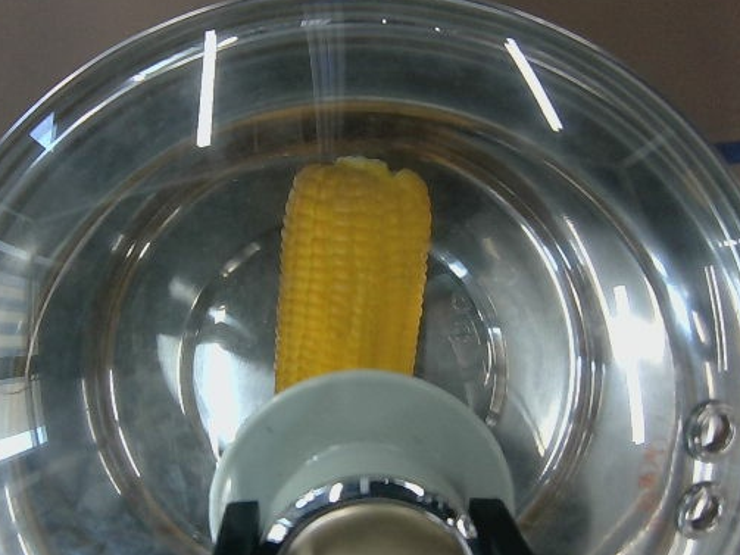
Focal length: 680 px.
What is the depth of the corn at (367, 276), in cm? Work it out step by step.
Actual span ≈ 5.0 cm
Edge pixels: (280, 272), (426, 280)
Span in the image = √((426 - 280)² + (280 - 272)²) = 146 px
Distance = focal length × actual span / span in the image = 680 × 5.0 / 146 = 23.3 cm
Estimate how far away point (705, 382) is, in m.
0.20
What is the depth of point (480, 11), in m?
0.18
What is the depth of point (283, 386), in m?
0.24
